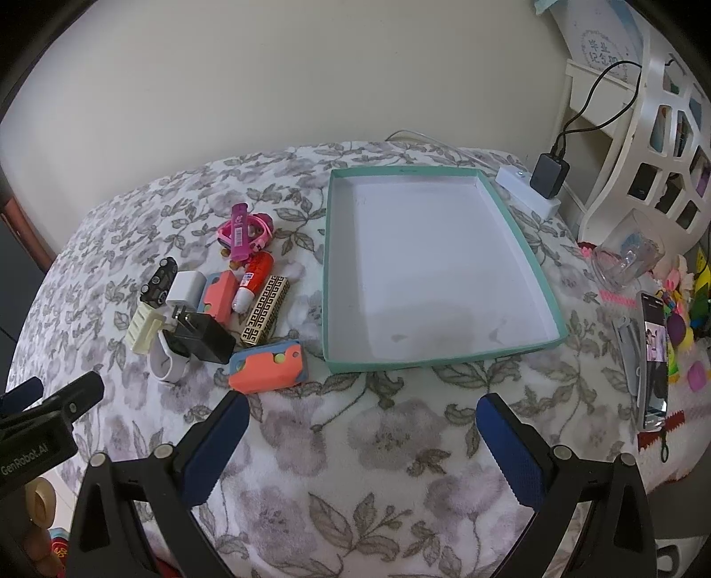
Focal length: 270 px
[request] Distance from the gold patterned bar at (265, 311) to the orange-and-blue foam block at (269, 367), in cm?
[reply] 6.2 centimetres
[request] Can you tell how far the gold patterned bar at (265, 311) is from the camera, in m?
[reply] 0.257 metres
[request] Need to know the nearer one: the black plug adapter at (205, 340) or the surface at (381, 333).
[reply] The black plug adapter at (205, 340)
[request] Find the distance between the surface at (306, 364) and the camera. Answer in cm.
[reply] 23.2 centimetres
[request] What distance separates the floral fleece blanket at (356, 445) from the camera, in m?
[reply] 0.202 metres
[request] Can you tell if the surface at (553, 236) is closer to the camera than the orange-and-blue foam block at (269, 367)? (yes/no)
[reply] No
